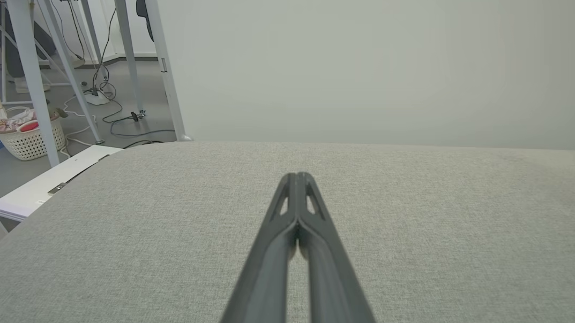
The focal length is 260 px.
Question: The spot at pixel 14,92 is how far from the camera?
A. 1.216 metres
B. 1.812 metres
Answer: B.

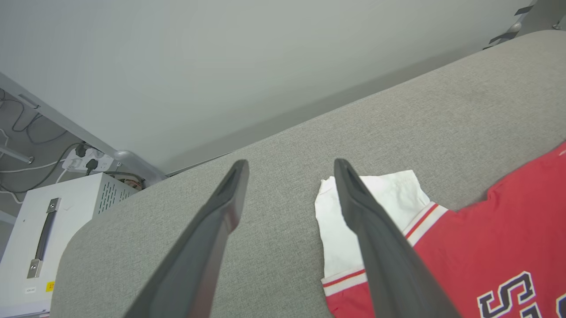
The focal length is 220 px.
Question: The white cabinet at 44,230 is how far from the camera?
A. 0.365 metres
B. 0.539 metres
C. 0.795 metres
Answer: B.

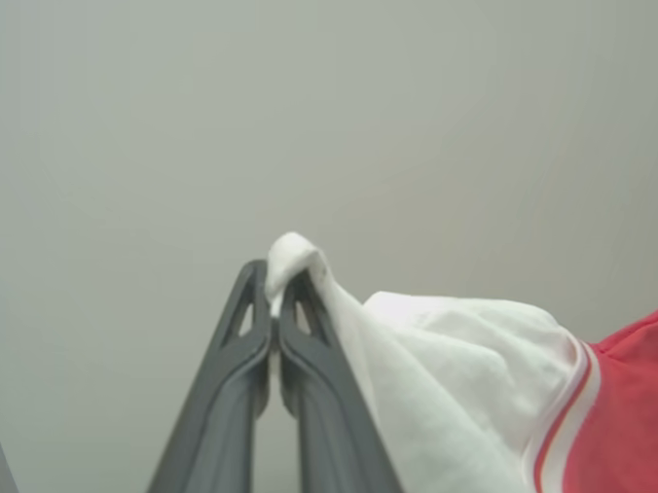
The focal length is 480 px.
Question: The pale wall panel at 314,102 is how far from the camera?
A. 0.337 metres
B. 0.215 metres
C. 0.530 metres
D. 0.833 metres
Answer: C.

